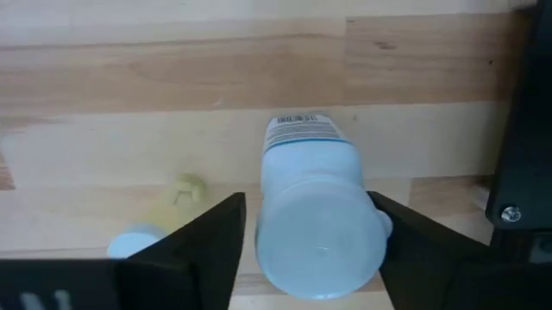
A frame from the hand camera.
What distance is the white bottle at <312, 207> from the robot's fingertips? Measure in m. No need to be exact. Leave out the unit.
0.04
